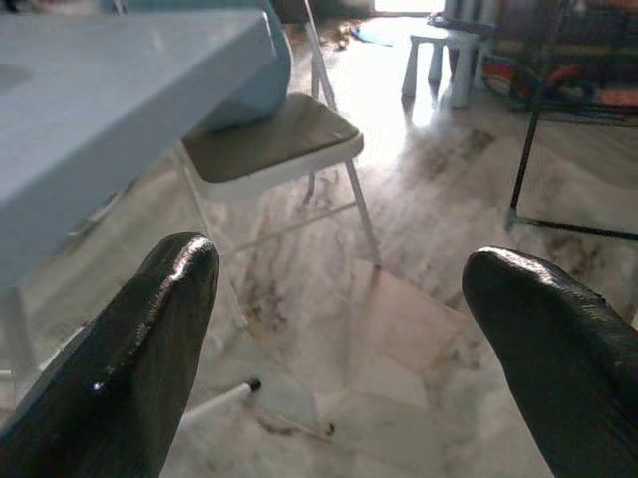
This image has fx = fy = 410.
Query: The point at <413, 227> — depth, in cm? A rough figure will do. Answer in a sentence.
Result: The camera sees the point at <413, 227> at a depth of 123 centimeters.
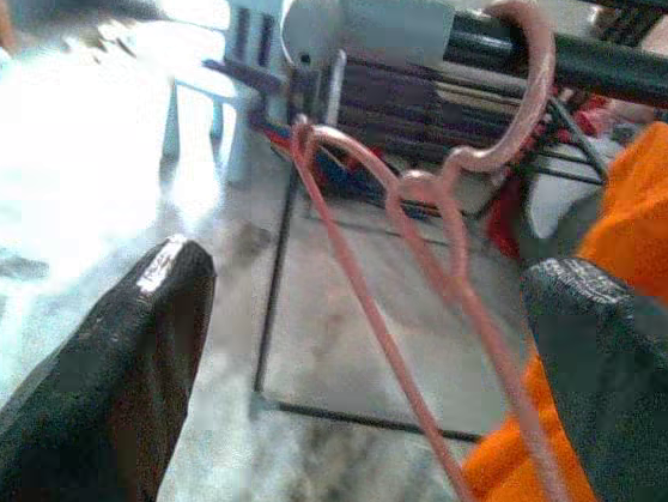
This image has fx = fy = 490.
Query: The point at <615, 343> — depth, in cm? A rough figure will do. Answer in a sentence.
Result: The camera sees the point at <615, 343> at a depth of 7 centimeters.
